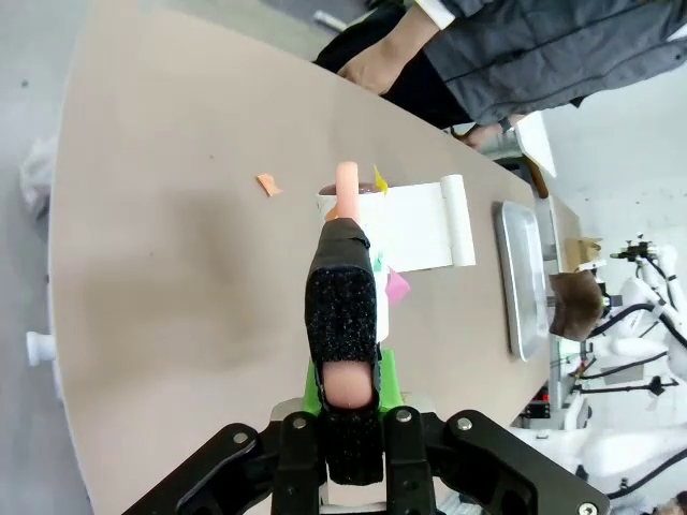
Operator: depth from camera for the spot at pixel column 329, row 277
Robot: 9.7 cm
Operator: How much distance separates the camera from the spot at pixel column 57, row 258?
Robot: 19.4 cm
Operator: Answer this for the image: the scrap @ column 269, row 185 closer to the camera than the spot at pixel column 543, row 438? Reply YES or NO.
Robot: YES
